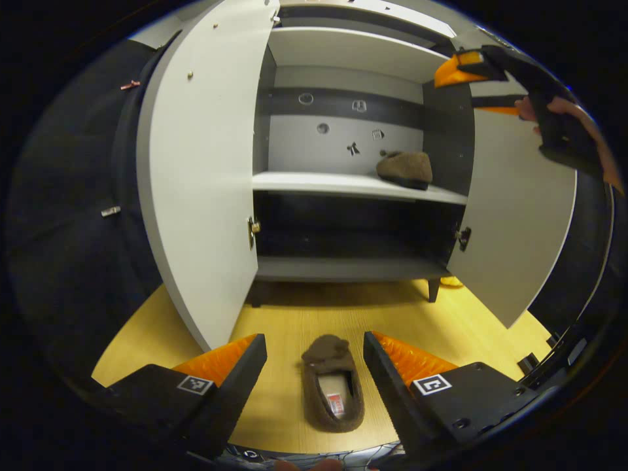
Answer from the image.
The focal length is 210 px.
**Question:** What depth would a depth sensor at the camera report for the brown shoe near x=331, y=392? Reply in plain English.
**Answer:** Around 9.3 in.

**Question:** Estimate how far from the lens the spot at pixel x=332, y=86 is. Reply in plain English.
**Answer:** Roughly 19.3 in.

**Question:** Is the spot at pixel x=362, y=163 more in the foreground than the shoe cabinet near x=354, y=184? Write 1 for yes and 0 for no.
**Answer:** 0

